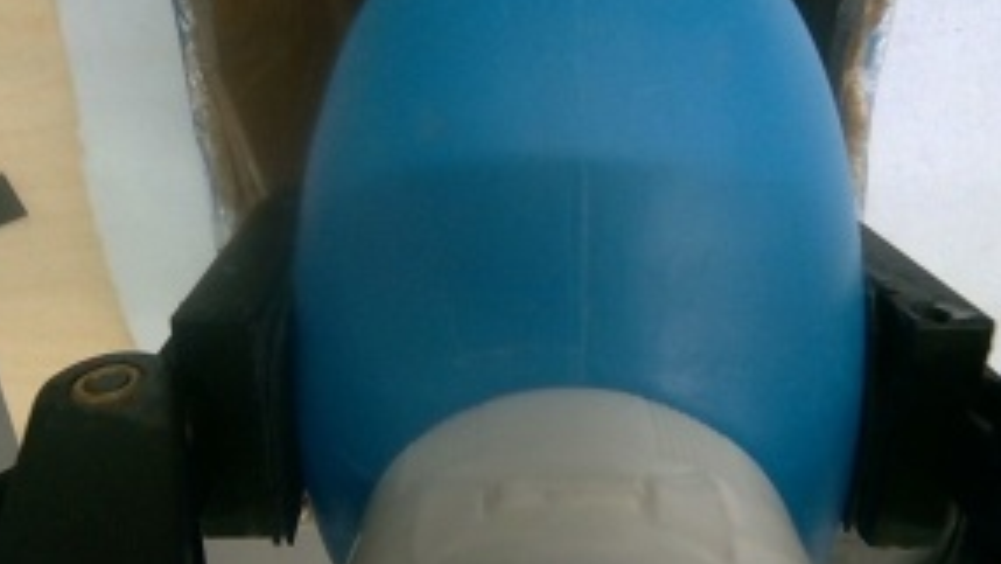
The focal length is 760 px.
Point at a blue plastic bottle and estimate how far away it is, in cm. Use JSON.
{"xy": [582, 229], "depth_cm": 6.8}
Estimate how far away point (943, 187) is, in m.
0.283
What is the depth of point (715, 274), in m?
0.068
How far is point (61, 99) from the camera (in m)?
0.309
